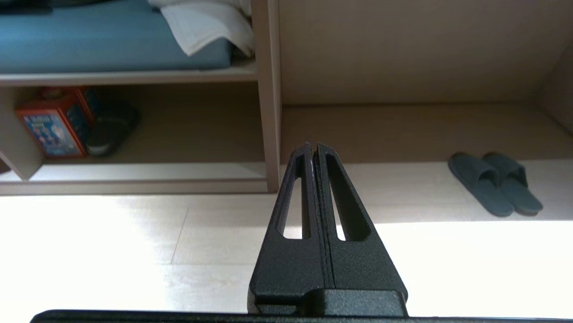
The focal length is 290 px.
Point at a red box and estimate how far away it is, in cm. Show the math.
Location: (52, 118)
Edges: (49, 99), (57, 157)
Apparent size = sqrt((57 - 49)**2 + (157 - 99)**2) = 59 px
Real size ~ 20.1 cm
Distance = focal length * real size / apparent size = 290 * 20.1 / 59 = 98.8 cm
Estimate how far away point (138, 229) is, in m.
0.884
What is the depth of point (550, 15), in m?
1.085
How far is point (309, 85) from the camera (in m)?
1.280
